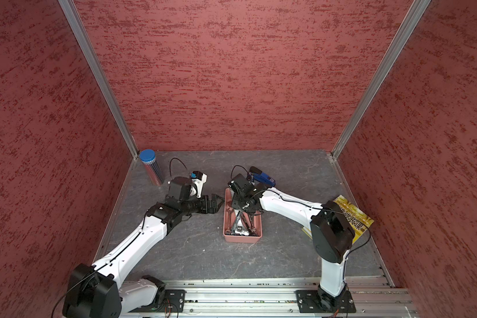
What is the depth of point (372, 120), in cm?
97.1
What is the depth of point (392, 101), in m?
0.857
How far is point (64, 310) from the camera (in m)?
0.418
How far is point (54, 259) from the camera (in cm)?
69.1
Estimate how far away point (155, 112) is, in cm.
106.2
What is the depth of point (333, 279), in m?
0.596
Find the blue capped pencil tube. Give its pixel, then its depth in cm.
(147, 157), 93.7 cm
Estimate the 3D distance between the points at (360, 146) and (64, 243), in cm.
133.9
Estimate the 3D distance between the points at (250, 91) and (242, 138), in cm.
29.8
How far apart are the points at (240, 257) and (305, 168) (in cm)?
61.7
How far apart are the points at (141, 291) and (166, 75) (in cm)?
82.2
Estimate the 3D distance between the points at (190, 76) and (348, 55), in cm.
66.0
